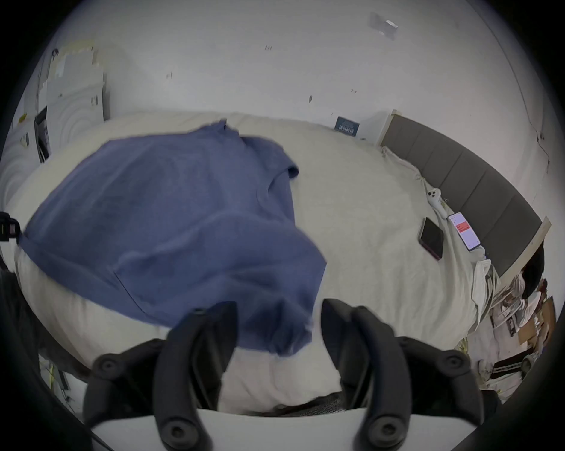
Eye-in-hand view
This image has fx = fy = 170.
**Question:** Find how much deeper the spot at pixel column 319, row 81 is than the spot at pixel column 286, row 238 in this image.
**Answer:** 597 mm

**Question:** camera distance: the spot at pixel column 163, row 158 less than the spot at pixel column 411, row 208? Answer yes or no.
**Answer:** Yes

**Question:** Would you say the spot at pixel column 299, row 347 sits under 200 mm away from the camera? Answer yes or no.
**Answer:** Yes

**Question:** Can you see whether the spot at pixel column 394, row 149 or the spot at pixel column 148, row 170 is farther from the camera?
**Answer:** The spot at pixel column 394, row 149

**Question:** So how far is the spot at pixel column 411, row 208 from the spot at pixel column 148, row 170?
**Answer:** 664 mm

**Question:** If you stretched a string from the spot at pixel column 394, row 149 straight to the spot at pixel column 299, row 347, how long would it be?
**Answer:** 1156 mm

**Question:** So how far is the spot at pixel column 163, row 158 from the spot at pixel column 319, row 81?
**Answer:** 1049 mm

